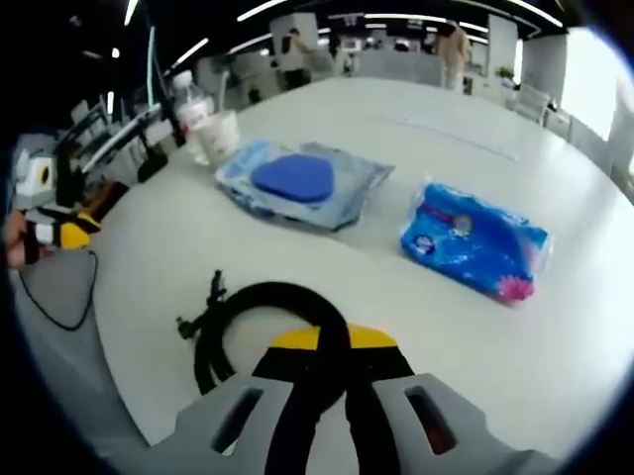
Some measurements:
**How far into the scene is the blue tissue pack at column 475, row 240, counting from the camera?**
14.4 cm

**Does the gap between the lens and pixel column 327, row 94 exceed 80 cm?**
no

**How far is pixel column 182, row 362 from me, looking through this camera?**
11.1 cm

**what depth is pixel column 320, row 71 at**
223.5 cm

